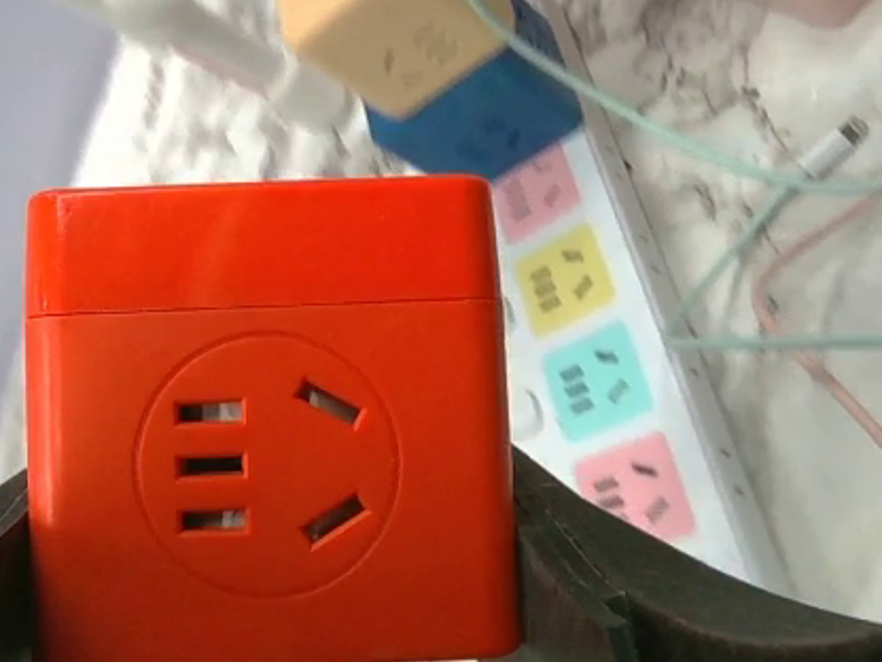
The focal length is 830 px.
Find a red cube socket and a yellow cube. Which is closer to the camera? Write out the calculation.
Red cube socket: pixel (268, 361), depth ~ 9.9 cm
Yellow cube: pixel (376, 11), depth ~ 25.0 cm
Compare the depths: 9.9 < 25.0
Answer: red cube socket
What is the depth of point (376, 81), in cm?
27.7
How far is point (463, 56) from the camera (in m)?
0.272
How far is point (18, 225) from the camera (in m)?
0.665
